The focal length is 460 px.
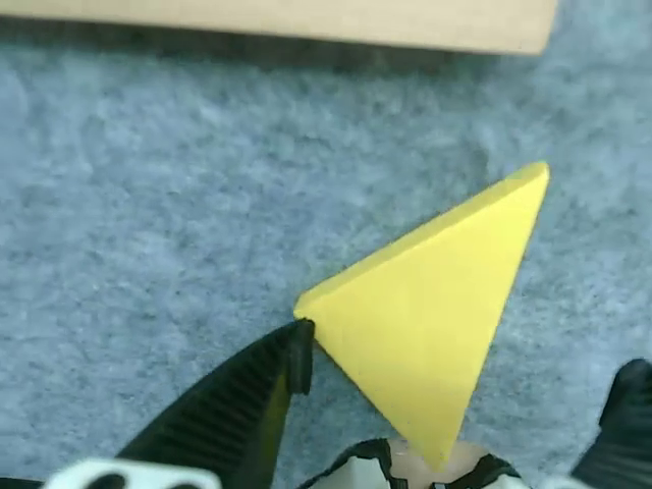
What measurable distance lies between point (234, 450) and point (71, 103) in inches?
2.92

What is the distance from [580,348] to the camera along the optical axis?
12.9 centimetres

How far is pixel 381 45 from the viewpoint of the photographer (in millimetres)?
87

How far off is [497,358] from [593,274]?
0.113 feet

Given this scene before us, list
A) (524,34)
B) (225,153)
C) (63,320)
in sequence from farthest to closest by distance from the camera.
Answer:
(63,320) > (225,153) > (524,34)

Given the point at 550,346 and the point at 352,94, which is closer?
the point at 352,94

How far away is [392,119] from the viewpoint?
9.4cm

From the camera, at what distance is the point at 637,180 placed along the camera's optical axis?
102 millimetres

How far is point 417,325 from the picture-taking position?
10.4cm

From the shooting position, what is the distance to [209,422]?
0.09 meters

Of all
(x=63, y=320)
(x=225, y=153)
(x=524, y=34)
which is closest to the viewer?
(x=524, y=34)

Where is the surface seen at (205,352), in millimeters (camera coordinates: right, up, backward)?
(-37, -30, -128)

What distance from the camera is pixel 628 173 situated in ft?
0.33

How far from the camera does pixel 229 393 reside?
0.305 ft

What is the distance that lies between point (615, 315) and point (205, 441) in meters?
0.11

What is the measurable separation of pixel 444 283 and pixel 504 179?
1.03 inches

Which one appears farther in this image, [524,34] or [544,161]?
[544,161]

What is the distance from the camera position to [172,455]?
7.9 centimetres

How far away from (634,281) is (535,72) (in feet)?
0.21

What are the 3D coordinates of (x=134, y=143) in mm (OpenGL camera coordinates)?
(-42, 21, -96)

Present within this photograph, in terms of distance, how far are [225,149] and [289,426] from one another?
0.09 meters

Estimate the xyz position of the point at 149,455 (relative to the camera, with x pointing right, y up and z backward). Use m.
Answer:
(-0.032, -0.036, -0.078)
